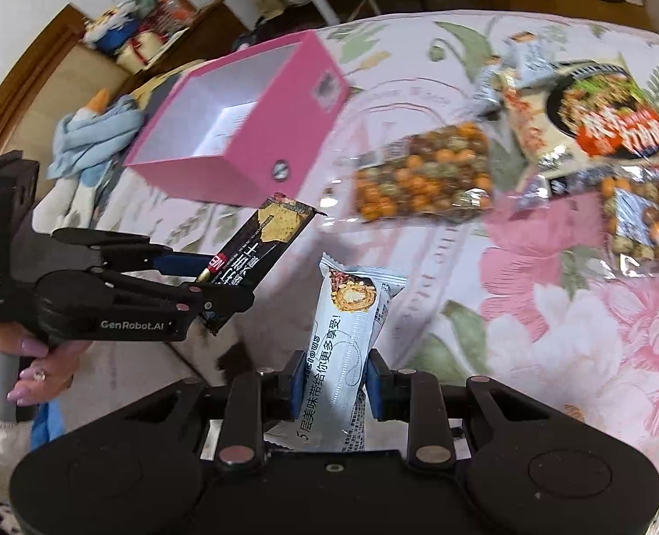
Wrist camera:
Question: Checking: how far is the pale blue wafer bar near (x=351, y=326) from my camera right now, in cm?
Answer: 13.5

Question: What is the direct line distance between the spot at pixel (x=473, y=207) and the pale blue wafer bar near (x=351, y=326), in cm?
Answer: 16.0

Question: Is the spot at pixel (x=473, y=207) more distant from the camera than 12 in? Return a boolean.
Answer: False

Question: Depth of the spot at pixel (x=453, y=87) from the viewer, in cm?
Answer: 31.9

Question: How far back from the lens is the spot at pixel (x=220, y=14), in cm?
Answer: 104.1

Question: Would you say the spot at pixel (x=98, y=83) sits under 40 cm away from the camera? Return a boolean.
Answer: False

